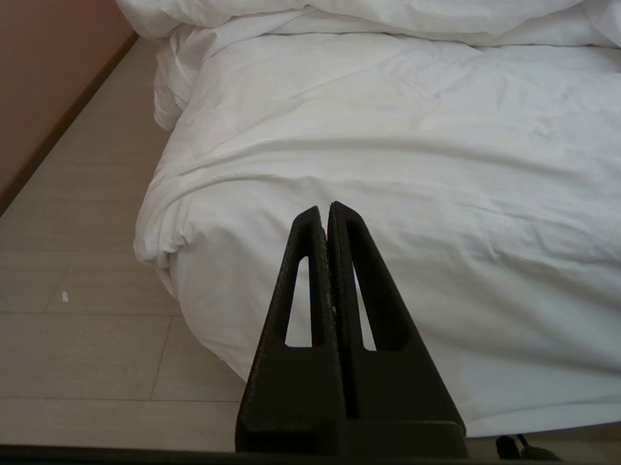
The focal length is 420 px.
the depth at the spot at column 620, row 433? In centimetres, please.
roughly 79.1 cm
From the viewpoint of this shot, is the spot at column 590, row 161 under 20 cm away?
no
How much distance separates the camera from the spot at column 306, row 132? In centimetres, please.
roughly 40.2 cm
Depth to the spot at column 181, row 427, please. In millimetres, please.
roughly 748 mm
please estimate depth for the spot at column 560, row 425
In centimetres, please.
roughly 47.8 cm
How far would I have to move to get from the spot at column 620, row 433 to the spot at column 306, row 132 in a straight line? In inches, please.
roughly 32.6 in
